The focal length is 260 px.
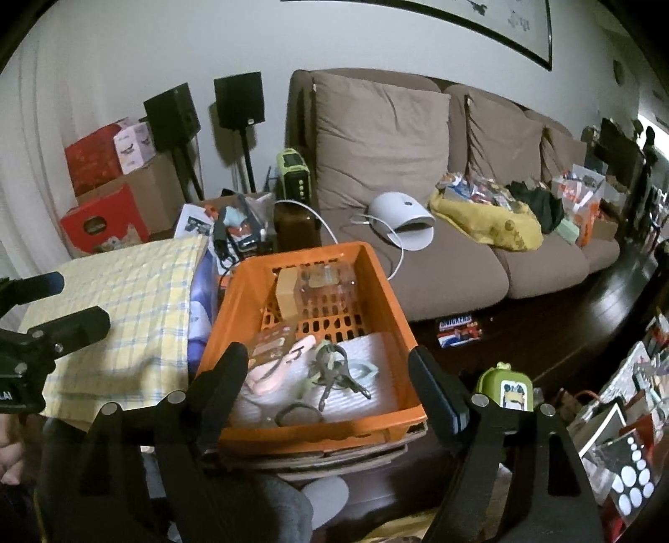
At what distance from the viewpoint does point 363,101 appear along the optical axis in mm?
757

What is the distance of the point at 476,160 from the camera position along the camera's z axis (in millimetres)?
901

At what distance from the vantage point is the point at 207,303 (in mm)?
382

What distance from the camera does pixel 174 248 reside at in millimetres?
423

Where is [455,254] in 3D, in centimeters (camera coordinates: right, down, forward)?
(37.5, -6.7, 68.8)

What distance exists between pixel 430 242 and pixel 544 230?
607mm

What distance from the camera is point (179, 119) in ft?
2.122

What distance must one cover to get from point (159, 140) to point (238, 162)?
44.2 cm

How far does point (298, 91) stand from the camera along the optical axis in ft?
2.847

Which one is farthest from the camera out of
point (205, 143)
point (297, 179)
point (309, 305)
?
point (205, 143)

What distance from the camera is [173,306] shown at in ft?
1.069

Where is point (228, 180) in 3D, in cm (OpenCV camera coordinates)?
(-48.8, -47.4, 113.3)

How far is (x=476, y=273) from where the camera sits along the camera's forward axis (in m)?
0.654

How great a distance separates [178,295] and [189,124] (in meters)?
0.736

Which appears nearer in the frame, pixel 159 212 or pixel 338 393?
pixel 338 393

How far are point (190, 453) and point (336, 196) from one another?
86.1cm

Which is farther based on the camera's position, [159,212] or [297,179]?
[159,212]

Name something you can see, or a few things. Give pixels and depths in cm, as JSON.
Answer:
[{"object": "keys", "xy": [334, 374], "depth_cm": 26.9}, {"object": "orange basket", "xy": [389, 301], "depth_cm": 30.9}]
